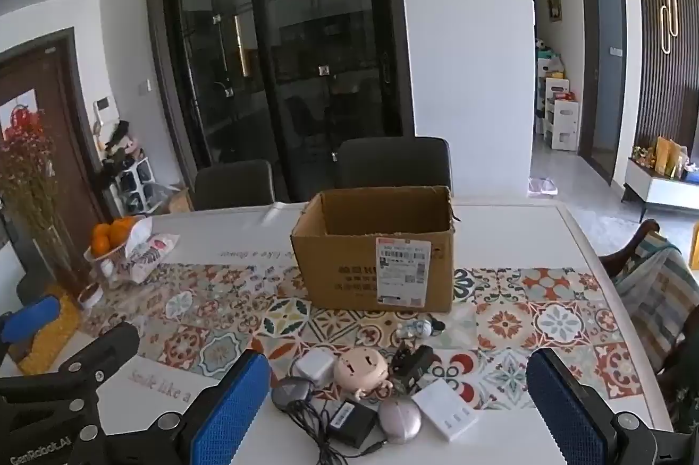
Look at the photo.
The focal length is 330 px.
Prompt: To tow the white flat power strip over to the white square charger, which way should the robot drag it, left or right?
1) right 2) left
Response: 2)

Prompt: Which way should a wrist camera swing, right or left, to re-center its view from the white flat power strip to the white square charger?
1) right 2) left
Response: 2)

